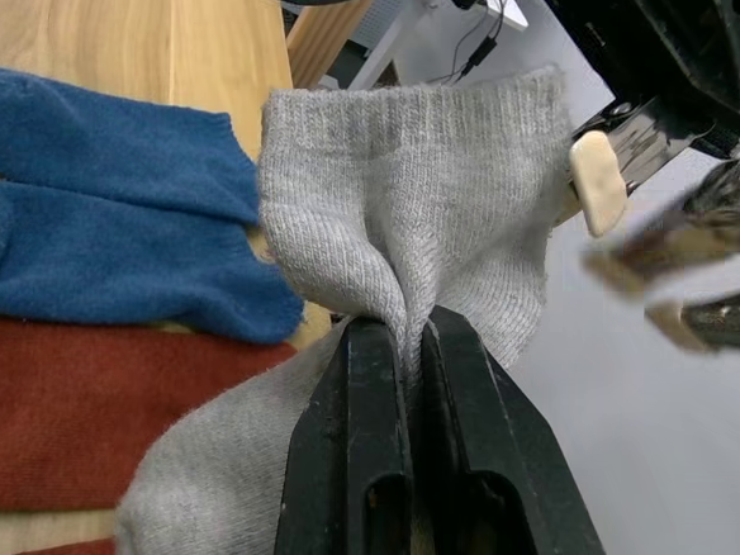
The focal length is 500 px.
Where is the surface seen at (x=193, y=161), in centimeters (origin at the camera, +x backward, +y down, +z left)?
(-30.9, -7.4, 11.2)

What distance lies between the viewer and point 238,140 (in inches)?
13.76

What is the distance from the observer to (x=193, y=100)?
0.347 metres

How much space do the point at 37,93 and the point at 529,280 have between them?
28.1 cm

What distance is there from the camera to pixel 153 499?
0.098 m

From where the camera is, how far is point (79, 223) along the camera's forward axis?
23.8cm

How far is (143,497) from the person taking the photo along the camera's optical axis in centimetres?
10.0

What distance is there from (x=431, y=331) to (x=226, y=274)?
206mm

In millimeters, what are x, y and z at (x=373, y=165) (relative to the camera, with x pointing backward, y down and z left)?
(-104, -24, -1)

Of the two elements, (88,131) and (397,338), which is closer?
(397,338)

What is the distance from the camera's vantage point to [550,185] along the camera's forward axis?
0.105 m

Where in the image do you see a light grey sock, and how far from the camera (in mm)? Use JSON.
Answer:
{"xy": [397, 209], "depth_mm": 100}

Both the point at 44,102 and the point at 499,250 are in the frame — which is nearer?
the point at 499,250

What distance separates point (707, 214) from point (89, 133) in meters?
0.293

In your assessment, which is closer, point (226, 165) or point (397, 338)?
point (397, 338)

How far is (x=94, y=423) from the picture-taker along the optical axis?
198 mm

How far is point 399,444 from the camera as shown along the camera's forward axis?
62 millimetres
